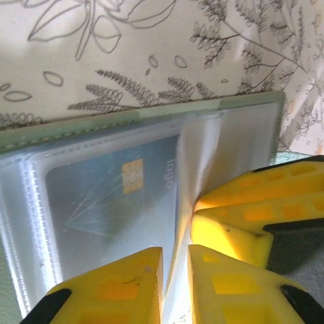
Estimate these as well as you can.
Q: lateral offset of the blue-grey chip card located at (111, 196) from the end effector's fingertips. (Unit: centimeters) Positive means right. -2.1
